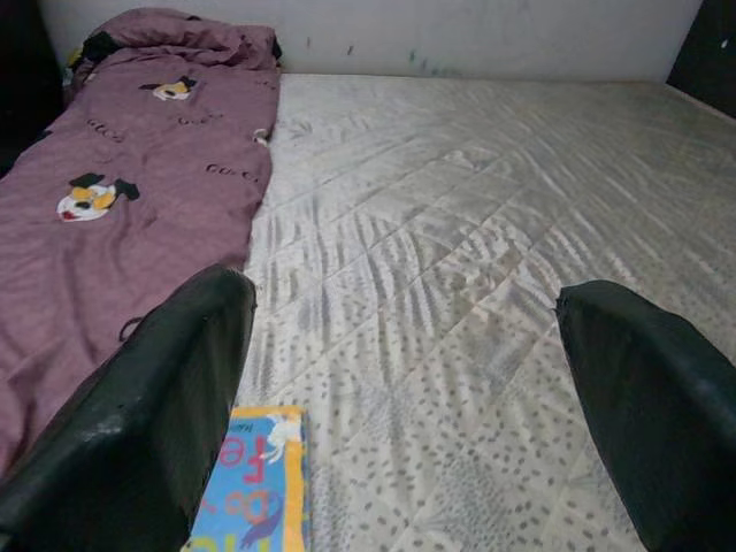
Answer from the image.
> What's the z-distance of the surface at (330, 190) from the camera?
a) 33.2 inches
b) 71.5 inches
a
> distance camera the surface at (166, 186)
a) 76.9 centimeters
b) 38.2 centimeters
a
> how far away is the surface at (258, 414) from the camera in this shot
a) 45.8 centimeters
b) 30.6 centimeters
a
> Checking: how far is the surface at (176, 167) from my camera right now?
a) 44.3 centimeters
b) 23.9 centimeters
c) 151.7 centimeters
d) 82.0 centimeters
d
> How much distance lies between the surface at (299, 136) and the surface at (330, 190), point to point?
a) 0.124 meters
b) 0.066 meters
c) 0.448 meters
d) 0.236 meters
d
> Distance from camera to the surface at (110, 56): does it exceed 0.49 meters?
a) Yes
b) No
a
